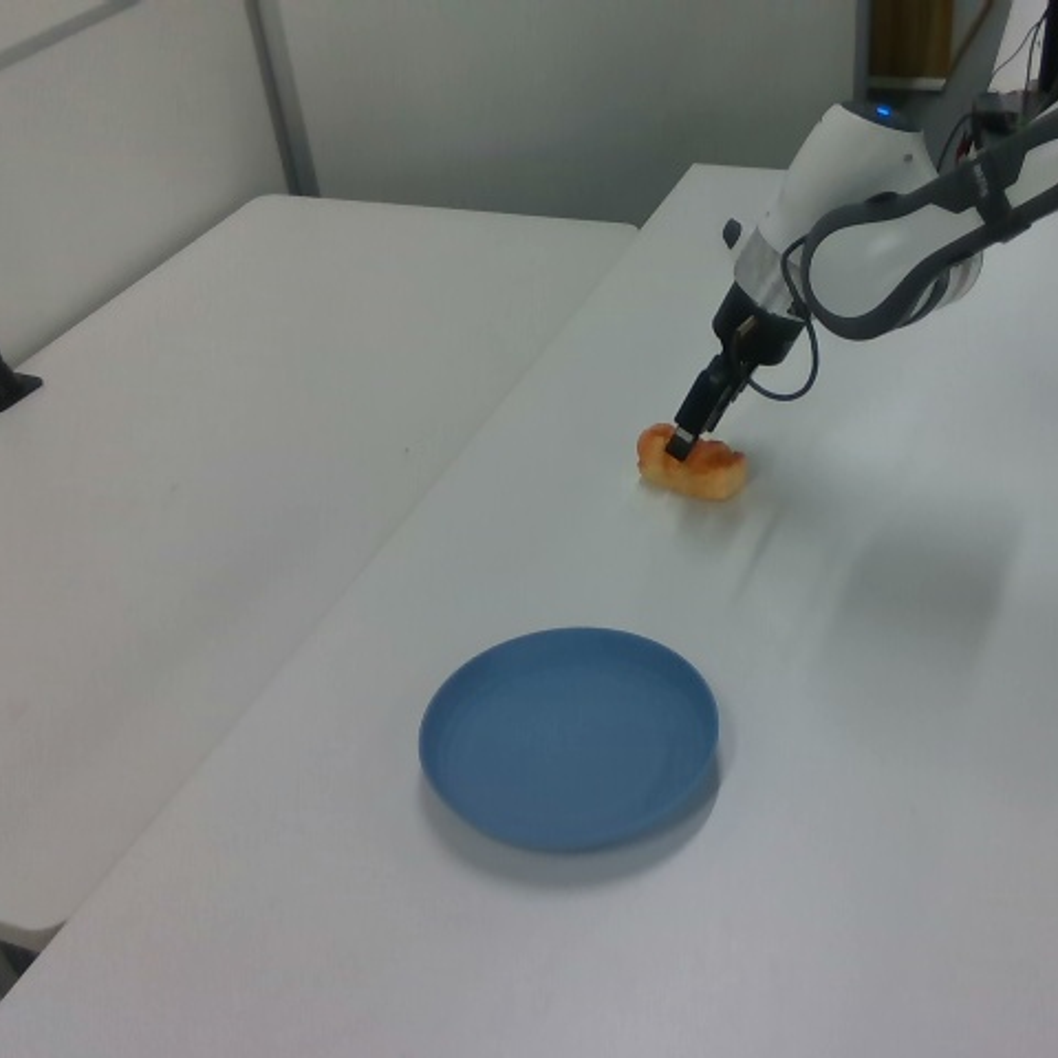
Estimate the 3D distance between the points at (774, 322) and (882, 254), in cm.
18.7
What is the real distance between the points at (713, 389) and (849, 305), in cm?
19.6
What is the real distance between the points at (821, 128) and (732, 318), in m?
0.178
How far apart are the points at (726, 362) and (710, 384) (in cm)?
3.2
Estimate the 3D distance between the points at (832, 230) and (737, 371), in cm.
21.1
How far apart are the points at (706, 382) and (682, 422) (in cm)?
4.8
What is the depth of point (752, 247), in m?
1.148
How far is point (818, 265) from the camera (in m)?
1.015
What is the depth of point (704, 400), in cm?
119.0
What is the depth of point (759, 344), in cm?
117.9
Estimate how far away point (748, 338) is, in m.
1.177
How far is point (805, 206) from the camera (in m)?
1.099
